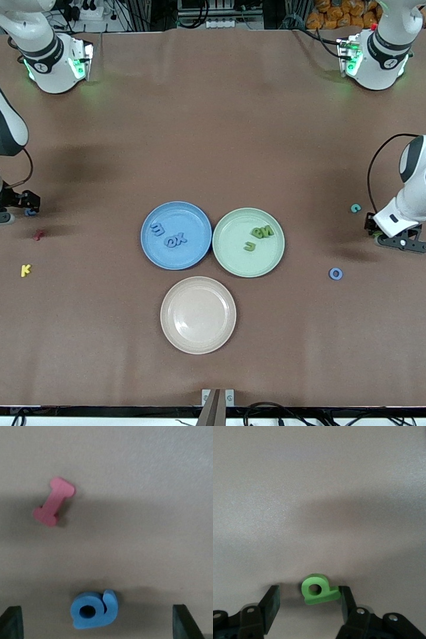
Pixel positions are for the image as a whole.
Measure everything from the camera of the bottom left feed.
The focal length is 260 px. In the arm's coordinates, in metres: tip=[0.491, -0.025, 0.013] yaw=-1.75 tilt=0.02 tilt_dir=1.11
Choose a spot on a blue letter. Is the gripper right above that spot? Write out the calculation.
Blue letter: pixel (93, 609)
Going straight down, the gripper lands at: (99, 601)
Error right in the image ≈ -0.004 m
Error up in the image ≈ -0.008 m
Image right, in the arm's axes = (cos(yaw), sin(yaw)) = (cos(-1.75), sin(-1.75)) = (-0.178, -0.984)
Image up, in the arm's axes = (-sin(yaw), cos(yaw)) = (0.984, -0.178)
Move = error right × image right + error up × image up = -0.004 × (-0.178, -0.984) + (-0.008) × (0.984, -0.178) = (-0.007, 0.005) m
New position = tip + move = (0.491, -0.025) + (-0.007, 0.005) = (0.484, -0.020) m
Distance to move = √((-0.007)² + 0.005²) = 0.009 m
Lined up (within 0.02 m)? 0.009 < 0.02, so yes
